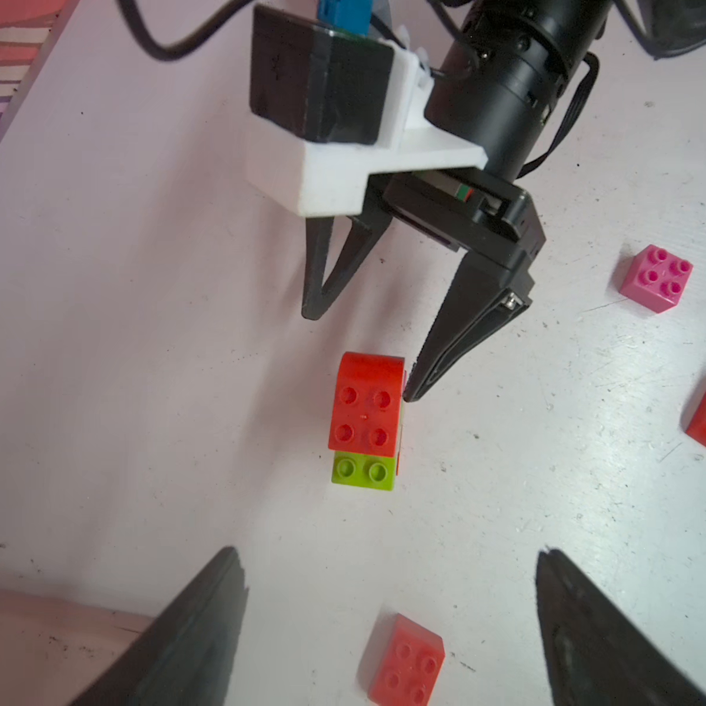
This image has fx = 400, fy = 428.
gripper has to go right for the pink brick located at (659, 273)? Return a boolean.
true

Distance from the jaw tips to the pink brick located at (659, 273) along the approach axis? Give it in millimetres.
roughly 201 mm

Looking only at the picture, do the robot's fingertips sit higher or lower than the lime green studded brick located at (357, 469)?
lower

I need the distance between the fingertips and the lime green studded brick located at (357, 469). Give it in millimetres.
roughly 103 mm

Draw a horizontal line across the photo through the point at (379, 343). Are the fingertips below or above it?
below

